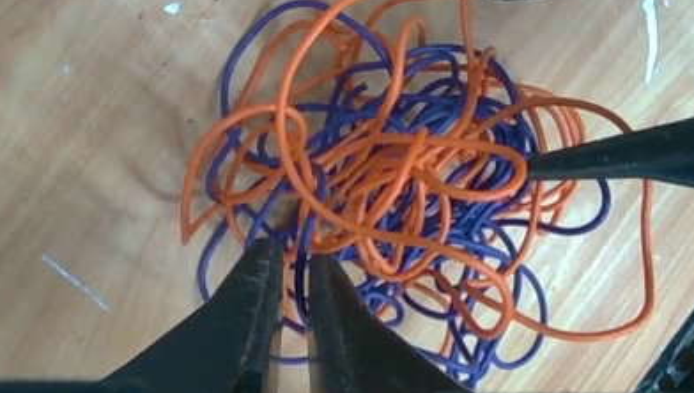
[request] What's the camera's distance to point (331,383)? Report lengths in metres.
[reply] roughly 0.085 m
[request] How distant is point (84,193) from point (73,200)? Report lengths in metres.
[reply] roughly 0.003 m
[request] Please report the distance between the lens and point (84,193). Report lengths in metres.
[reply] roughly 0.180 m
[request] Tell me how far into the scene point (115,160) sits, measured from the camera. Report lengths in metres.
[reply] roughly 0.181 m
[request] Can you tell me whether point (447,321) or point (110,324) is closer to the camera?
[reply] point (110,324)
